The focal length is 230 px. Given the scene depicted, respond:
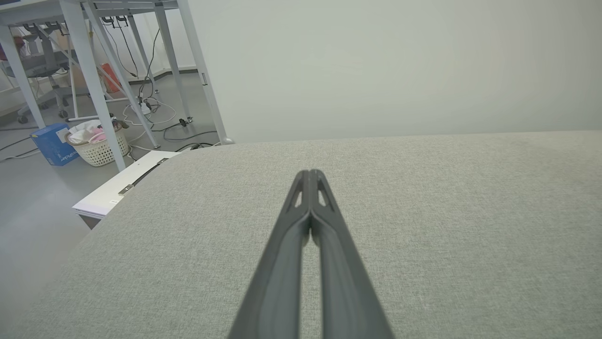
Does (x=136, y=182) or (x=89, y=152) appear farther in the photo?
(x=89, y=152)

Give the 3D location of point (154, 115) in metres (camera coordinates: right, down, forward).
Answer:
(-1.180, -0.364, 1.819)

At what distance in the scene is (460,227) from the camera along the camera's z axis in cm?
25.6

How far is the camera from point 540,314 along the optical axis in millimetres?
181

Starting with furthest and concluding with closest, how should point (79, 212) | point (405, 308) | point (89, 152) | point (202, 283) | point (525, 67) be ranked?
point (89, 152), point (79, 212), point (525, 67), point (202, 283), point (405, 308)

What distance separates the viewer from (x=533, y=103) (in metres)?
0.586

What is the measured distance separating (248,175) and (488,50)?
2.065 ft

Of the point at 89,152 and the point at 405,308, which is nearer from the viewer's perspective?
the point at 405,308

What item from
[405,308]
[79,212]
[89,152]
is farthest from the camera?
[89,152]

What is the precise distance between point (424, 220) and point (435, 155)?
0.522ft

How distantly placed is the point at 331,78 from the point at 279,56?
14.9 centimetres

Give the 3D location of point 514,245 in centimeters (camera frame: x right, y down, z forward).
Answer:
(22.5, 8.9, 23.2)

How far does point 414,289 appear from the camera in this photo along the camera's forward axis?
0.210m

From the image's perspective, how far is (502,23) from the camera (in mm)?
498

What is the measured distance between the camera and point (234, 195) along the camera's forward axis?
1.123ft

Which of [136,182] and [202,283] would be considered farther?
[136,182]

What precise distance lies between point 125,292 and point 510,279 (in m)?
0.388

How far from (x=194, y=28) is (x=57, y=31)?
230.6 cm

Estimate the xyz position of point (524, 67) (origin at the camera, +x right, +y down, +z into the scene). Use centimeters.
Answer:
(55.3, -23.1, 54.2)

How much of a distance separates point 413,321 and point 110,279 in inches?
12.61

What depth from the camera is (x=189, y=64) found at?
2.743 meters

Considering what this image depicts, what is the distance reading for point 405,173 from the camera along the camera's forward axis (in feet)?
1.126

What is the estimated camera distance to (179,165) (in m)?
0.453
